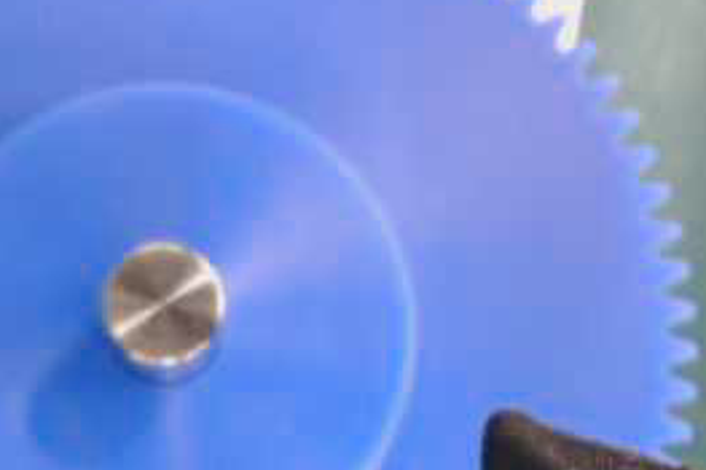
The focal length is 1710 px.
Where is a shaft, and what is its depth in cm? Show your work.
Location: (165, 307)
Edge pixels: (163, 243), (163, 371)
Apparent size = 371 − 243 = 128 px
Real size ≈ 1.1 cm
Depth = focal length × real size ÷ apparent size = 1710 × 1.1 ÷ 128 = 14.7 cm
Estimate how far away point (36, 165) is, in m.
0.159
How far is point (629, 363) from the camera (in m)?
0.172
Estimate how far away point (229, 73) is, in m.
0.168
